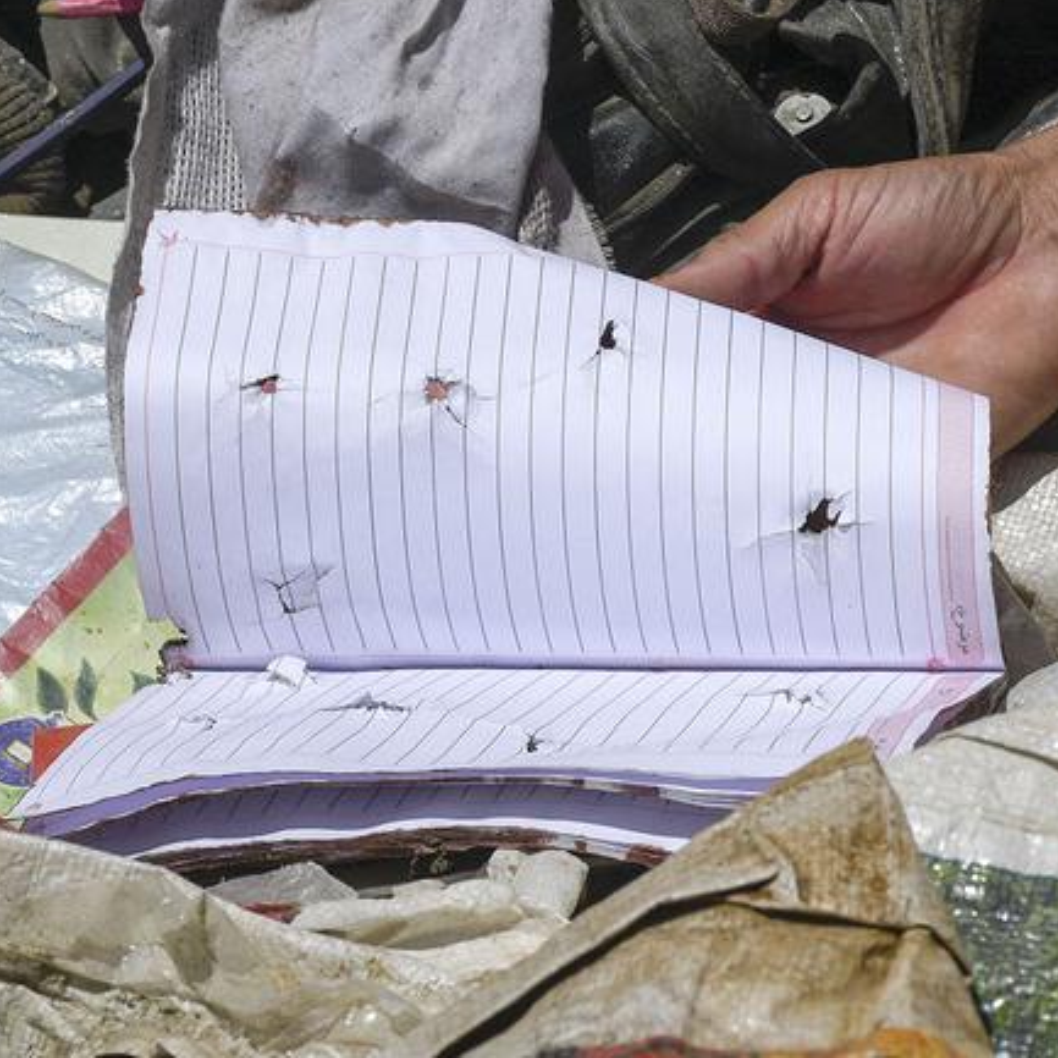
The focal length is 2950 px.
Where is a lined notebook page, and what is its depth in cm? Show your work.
Pixel: (480, 734)
Opposite edges: (54, 763), (985, 682)
Size in pixels = sqrt((985 - 54)^2 + (763 - 682)^2) = 935 px
Real size: about 22.1 cm
Distance = focal length * real size / size in pixels = 2950 * 22.1 / 935 = 69.7 cm
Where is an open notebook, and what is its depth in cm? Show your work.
Pixel: (511, 550)
Opposite edges: (138, 543), (981, 550)
Size in pixels = sqrt((981 - 138)^2 + (550 - 543)^2) = 843 px
Real size: about 20.5 cm
Distance = focal length * real size / size in pixels = 2950 * 20.5 / 843 = 71.7 cm
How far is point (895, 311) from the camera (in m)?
0.811
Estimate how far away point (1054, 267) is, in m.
0.810
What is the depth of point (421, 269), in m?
0.744
